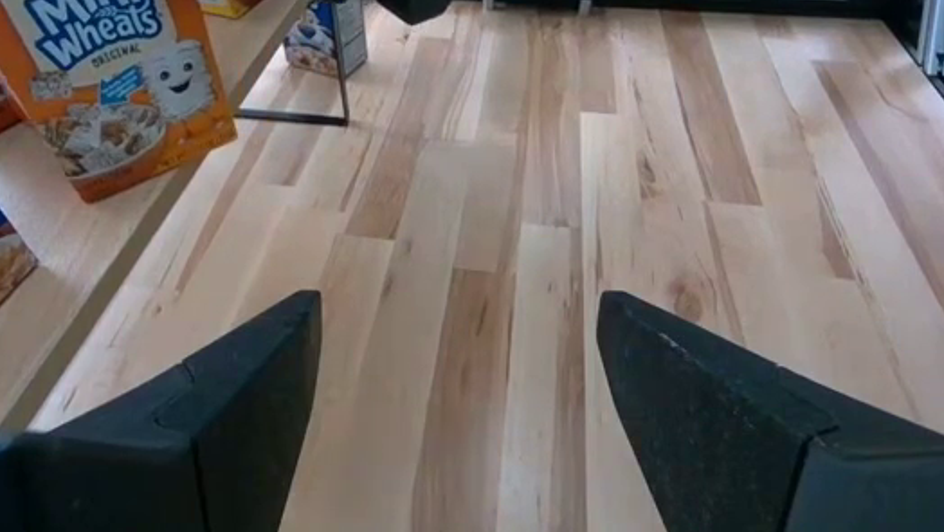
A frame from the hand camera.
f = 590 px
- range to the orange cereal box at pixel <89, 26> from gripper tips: 17.7 cm
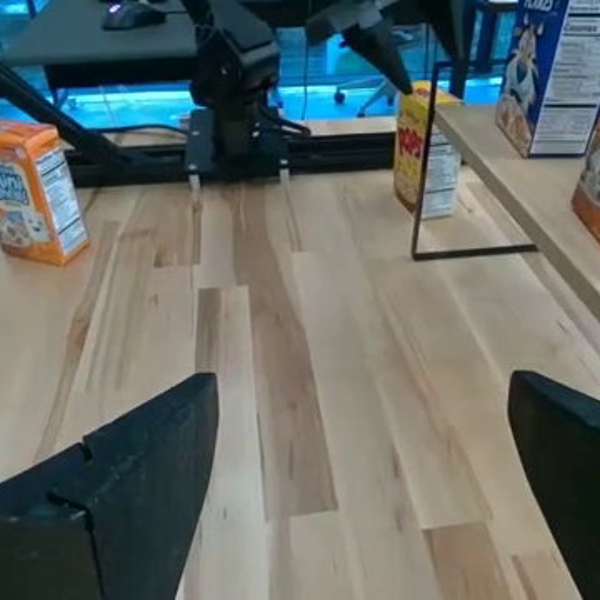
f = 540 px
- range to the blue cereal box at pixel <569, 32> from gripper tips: 29.0 cm
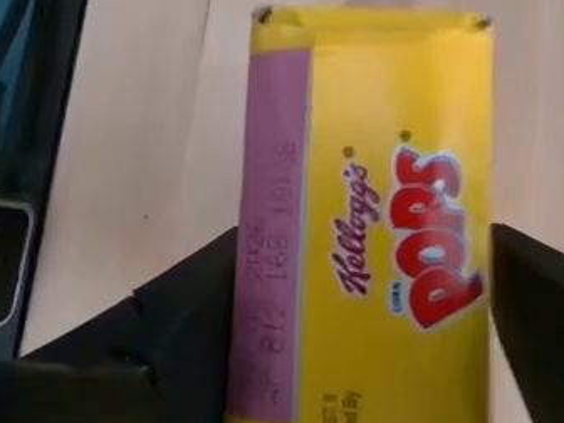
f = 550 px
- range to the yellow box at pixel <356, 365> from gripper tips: 3.5 cm
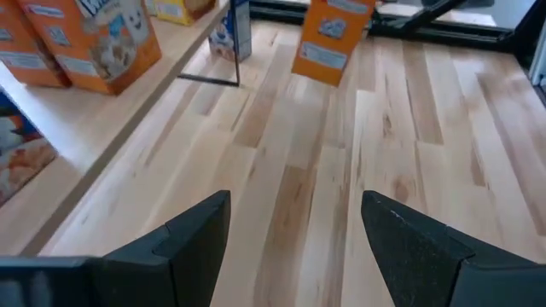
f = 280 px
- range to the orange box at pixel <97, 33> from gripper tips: 20.1 cm
